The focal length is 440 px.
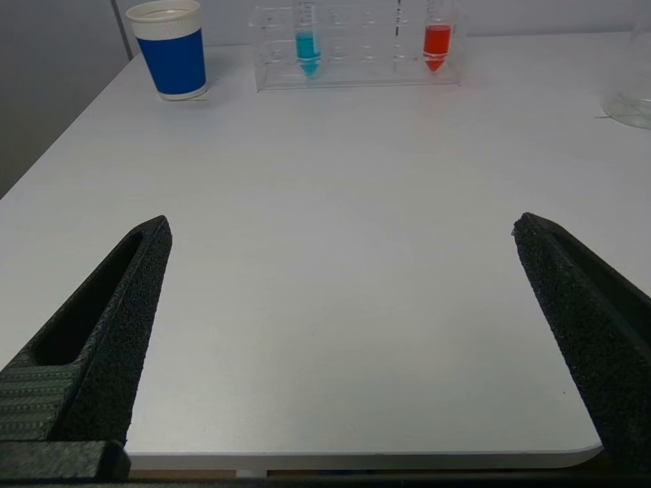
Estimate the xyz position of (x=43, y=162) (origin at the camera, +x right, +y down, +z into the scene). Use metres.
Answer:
(-0.268, -0.077, 0.403)

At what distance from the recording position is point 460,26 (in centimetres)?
50.9

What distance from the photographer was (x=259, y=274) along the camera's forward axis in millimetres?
288

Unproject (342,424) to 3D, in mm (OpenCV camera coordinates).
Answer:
(8, 87, 212)

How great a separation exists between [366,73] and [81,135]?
32.0 cm

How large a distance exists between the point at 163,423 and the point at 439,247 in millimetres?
200

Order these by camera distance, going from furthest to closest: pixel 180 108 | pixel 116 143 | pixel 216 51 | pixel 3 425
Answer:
pixel 216 51
pixel 180 108
pixel 116 143
pixel 3 425

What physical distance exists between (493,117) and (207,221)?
29.8 centimetres

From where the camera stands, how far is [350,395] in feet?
0.732

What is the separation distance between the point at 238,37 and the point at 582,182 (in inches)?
20.13

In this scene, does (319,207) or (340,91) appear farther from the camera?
(340,91)

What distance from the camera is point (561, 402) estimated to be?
8.56 inches

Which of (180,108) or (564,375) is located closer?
(564,375)

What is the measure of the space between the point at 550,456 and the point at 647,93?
1.195 ft

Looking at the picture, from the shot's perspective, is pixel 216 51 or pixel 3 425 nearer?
pixel 3 425

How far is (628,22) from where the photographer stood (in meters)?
0.633

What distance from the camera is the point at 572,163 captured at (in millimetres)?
371

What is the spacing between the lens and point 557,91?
0.476 meters

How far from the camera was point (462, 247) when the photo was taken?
0.988ft

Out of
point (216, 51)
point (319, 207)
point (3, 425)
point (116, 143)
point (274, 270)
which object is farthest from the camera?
point (216, 51)

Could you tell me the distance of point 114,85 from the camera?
1.757ft

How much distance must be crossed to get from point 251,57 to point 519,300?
48.4cm

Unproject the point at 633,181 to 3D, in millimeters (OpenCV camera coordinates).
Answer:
(244, -50, 350)
